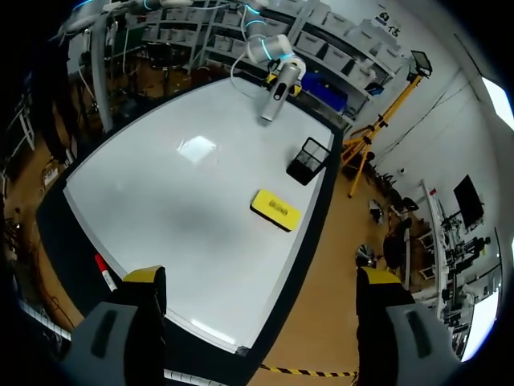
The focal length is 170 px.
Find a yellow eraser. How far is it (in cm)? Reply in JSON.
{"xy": [267, 204], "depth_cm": 36.5}
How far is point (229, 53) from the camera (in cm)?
164.7
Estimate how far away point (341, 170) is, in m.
2.019
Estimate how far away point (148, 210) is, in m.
0.287
